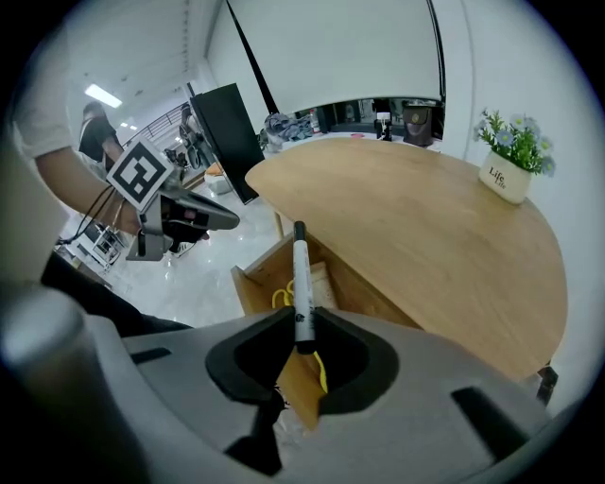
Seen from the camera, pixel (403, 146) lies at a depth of 14.7 inches.
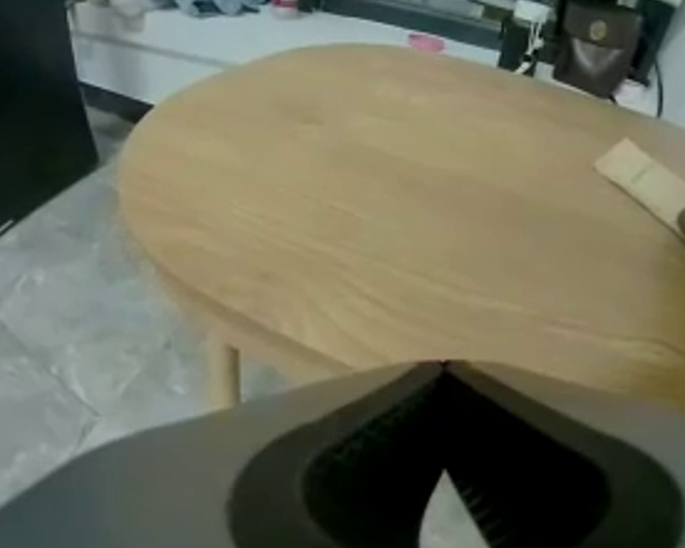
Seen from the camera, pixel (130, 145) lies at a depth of 10.6 inches.
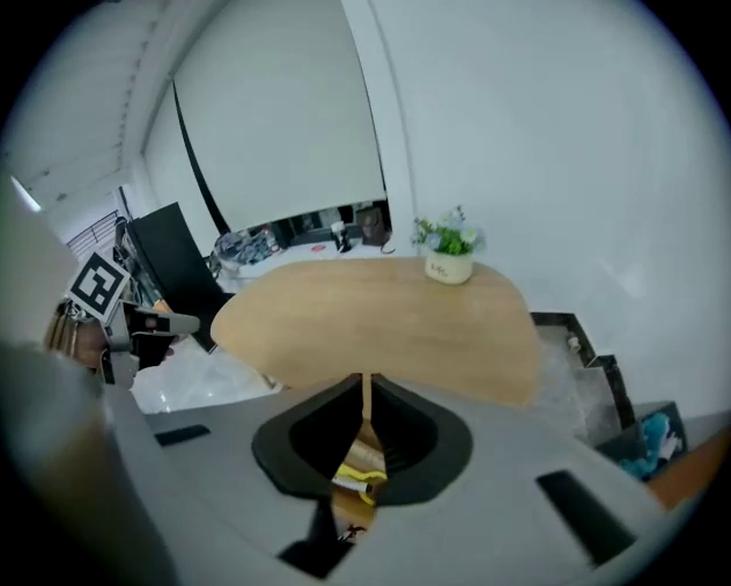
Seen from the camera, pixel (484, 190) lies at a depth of 19.0 inches.
